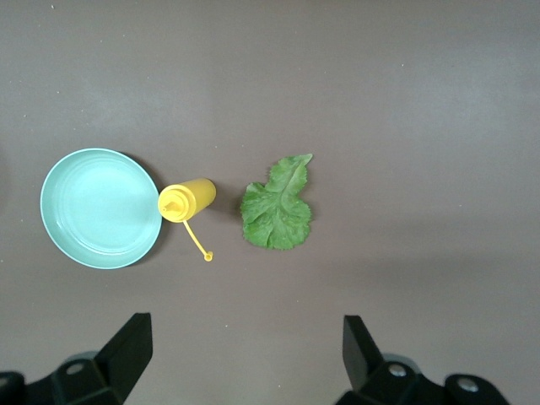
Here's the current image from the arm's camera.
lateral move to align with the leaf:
Right 2 centimetres.
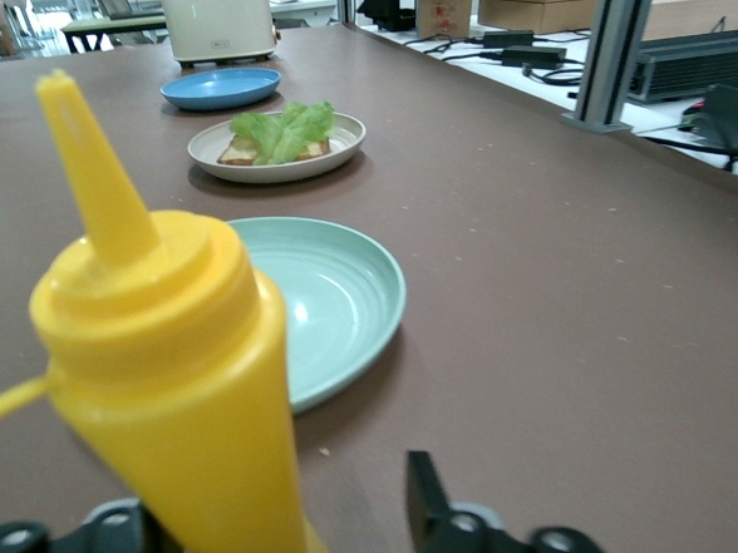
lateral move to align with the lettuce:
Left 5 centimetres.
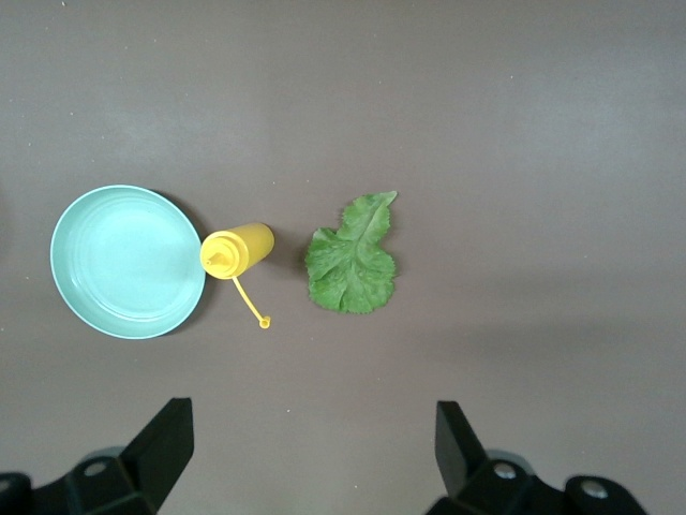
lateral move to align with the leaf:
Right 2 centimetres.
